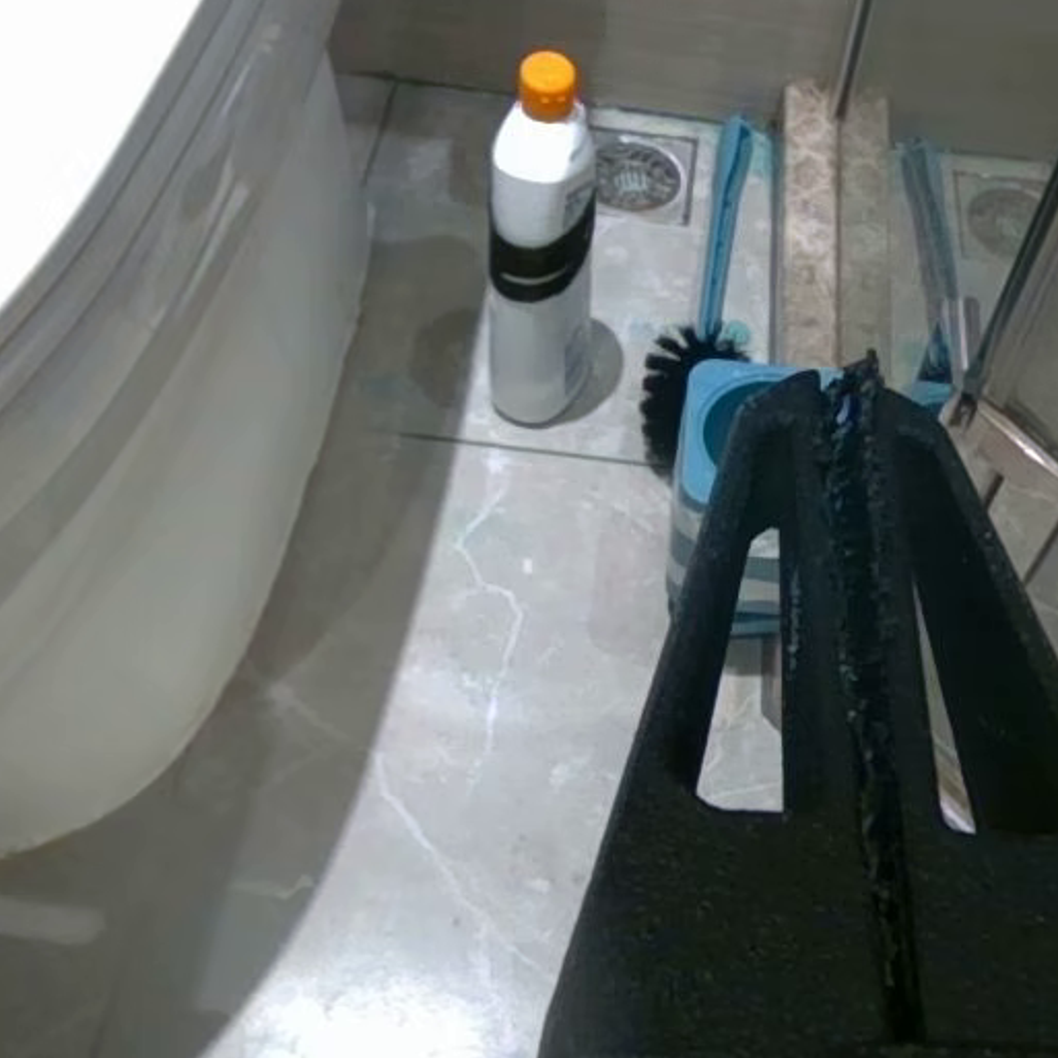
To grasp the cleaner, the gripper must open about 2.3 in.
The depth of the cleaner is 29.8 in.
